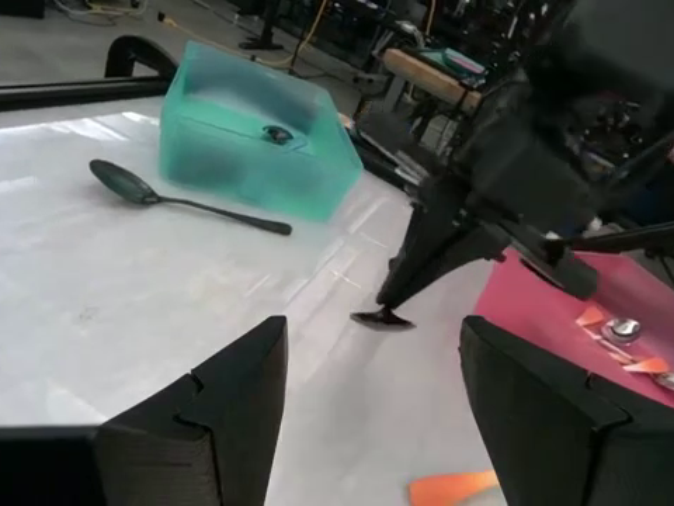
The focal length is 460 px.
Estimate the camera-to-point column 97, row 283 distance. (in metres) 0.28
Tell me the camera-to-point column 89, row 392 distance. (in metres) 0.22
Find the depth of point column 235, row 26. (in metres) 4.39
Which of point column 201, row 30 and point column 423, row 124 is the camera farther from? point column 201, row 30
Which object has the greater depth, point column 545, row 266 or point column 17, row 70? point column 17, row 70
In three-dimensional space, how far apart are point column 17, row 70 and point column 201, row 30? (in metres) 2.01
